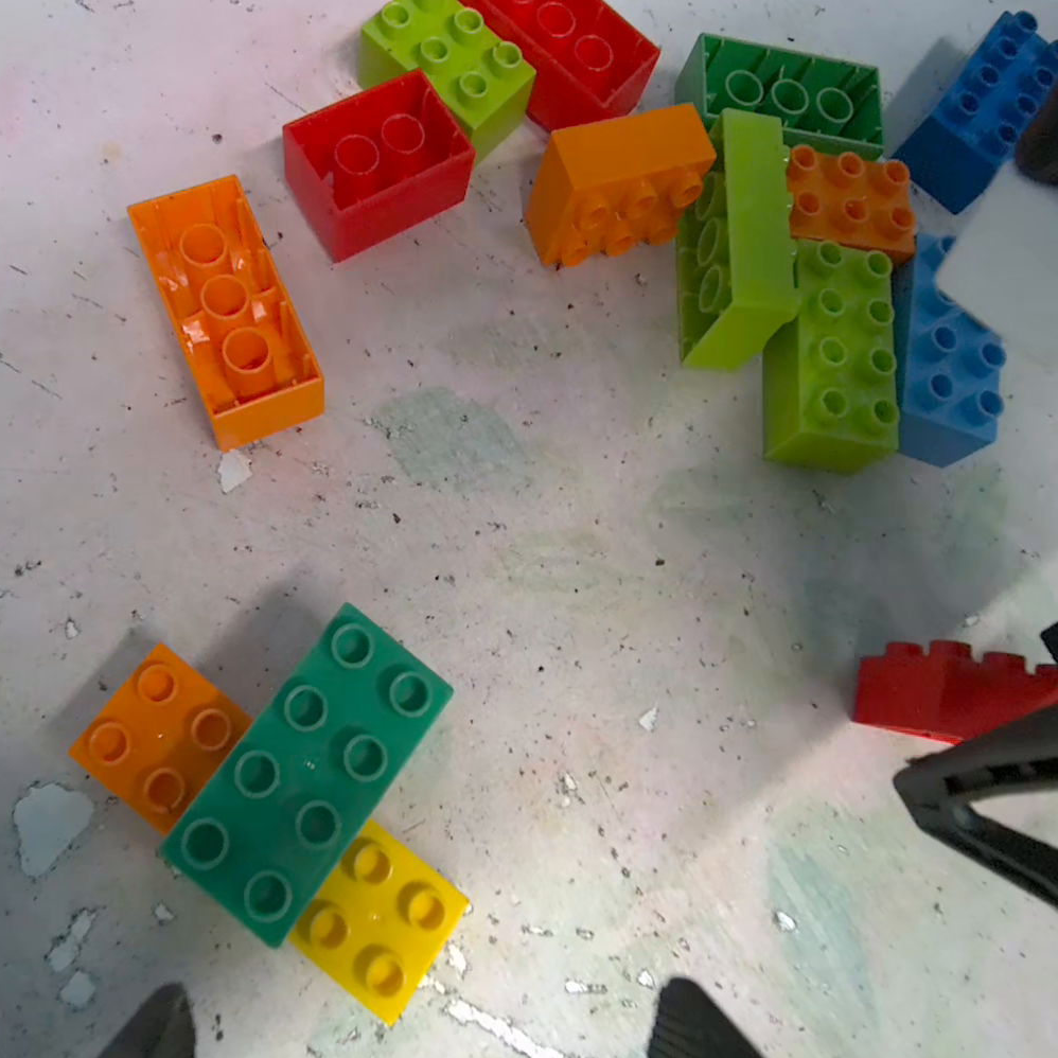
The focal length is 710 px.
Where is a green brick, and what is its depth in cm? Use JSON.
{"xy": [281, 810], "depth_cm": 15.0}
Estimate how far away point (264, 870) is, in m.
0.144
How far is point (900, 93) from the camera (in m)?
0.268
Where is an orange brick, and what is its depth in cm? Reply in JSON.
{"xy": [225, 293], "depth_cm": 19.7}
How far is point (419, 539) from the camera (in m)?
0.207
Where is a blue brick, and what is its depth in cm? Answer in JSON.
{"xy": [967, 138], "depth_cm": 24.2}
